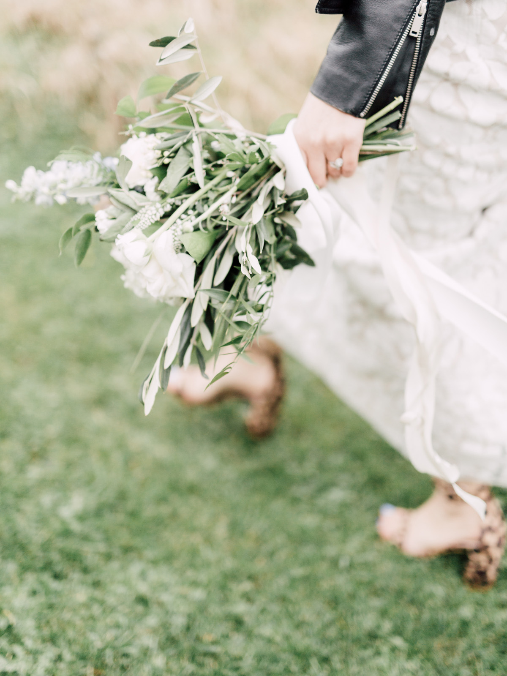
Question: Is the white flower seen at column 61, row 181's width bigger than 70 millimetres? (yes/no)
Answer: no

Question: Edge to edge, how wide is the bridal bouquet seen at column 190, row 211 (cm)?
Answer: 35.9 centimetres

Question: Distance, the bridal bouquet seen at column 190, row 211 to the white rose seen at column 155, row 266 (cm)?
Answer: 8.4 centimetres

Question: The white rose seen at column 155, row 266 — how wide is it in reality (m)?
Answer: 0.092 metres

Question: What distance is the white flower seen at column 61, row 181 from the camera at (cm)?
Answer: 79.4 centimetres

